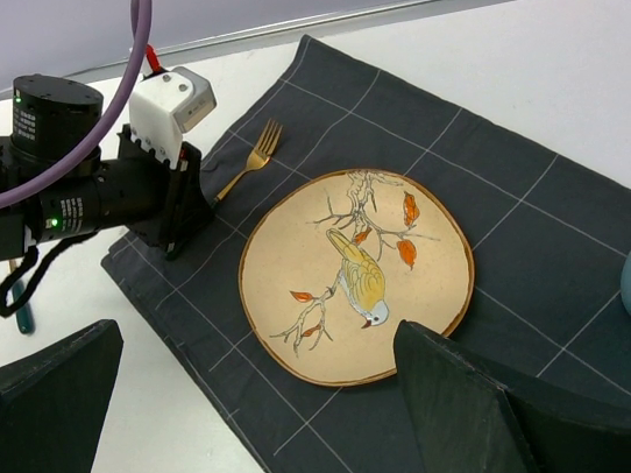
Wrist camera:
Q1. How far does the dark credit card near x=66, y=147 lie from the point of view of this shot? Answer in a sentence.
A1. There isn't a dark credit card in this view.

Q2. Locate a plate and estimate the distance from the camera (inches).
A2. x=359, y=273, 16.0 inches

